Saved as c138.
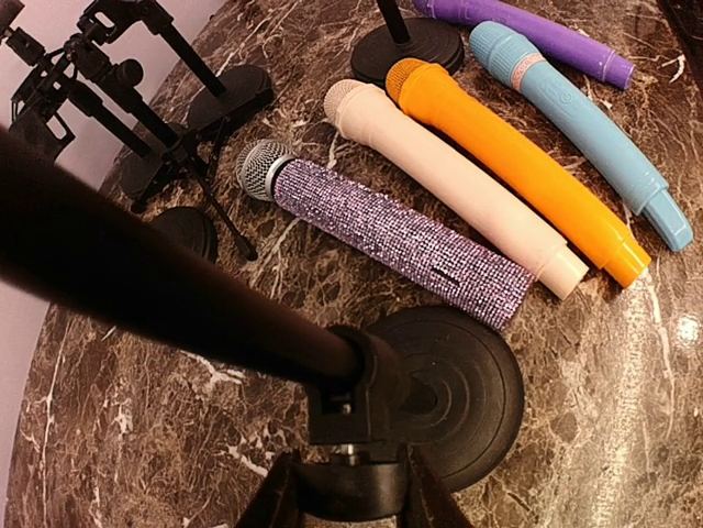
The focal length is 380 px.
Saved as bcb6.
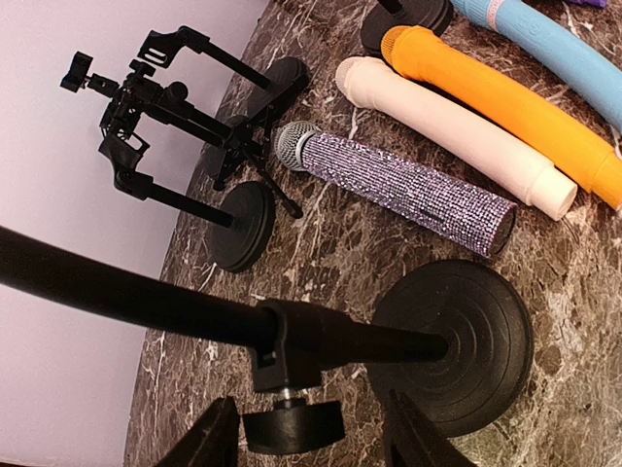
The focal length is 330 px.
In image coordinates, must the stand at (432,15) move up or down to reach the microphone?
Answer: down
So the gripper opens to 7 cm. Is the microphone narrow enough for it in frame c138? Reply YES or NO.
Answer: YES
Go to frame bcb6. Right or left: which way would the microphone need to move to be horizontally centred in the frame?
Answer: left
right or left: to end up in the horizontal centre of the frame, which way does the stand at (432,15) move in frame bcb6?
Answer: left
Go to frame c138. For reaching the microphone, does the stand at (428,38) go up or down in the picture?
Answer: down
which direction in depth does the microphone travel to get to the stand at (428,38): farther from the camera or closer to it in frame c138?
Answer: farther
